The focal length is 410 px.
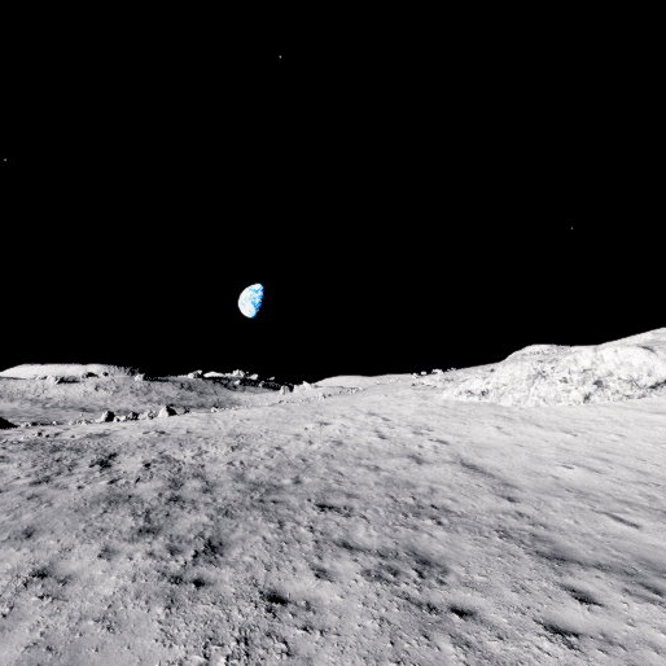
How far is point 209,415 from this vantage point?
35.1m

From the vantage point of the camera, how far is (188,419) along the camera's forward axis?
108 feet

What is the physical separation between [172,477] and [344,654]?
33.1ft

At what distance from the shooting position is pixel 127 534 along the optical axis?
876 centimetres

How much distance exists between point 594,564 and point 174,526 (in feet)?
27.5

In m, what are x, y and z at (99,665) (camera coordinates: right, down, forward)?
(-2.78, 3.98, 4.95)

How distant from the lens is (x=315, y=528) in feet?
30.0

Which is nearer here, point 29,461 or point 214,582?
point 214,582

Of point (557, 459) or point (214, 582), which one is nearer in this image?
point (214, 582)

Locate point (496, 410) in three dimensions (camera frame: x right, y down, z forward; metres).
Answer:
(8.54, 4.09, 21.46)

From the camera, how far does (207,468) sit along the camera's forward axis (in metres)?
15.0

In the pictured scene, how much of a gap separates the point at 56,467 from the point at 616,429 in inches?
850

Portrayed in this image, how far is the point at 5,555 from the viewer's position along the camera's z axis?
7785 mm

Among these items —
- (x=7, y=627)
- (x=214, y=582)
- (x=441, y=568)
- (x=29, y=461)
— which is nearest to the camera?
(x=7, y=627)

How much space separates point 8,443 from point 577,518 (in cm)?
2835

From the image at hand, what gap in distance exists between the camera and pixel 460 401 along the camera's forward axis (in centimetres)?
2460

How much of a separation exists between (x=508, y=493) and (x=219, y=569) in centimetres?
768

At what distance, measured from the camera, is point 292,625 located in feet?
18.9

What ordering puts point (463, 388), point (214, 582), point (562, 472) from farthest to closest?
1. point (463, 388)
2. point (562, 472)
3. point (214, 582)

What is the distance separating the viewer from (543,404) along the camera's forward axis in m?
20.6

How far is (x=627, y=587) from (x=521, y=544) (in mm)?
1847

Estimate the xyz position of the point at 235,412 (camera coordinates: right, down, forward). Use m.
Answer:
(-8.11, 6.76, 34.56)
